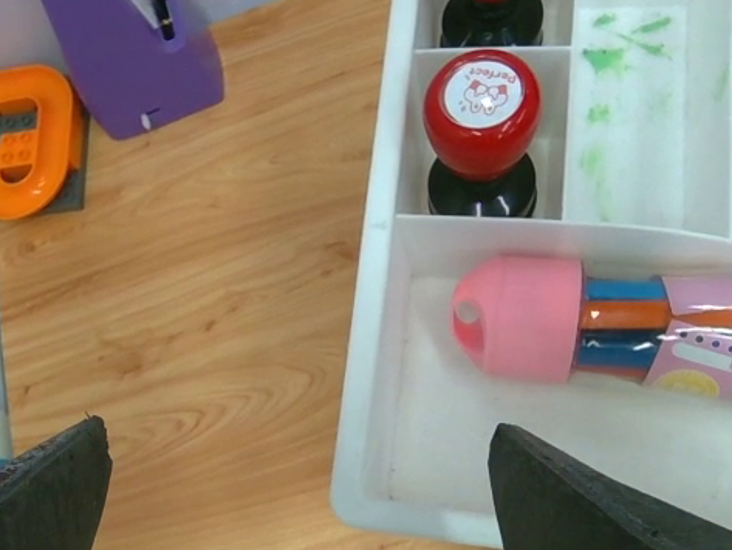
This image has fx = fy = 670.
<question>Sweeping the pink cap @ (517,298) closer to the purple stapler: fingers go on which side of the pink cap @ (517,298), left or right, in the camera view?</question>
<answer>right</answer>
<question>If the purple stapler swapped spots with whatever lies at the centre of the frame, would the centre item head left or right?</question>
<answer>left</answer>
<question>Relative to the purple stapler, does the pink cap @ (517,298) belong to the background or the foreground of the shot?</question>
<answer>the foreground</answer>
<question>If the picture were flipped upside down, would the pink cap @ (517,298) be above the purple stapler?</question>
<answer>yes</answer>
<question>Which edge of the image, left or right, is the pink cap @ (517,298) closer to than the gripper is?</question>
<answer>right</answer>
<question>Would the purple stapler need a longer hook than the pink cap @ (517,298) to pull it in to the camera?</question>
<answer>yes</answer>
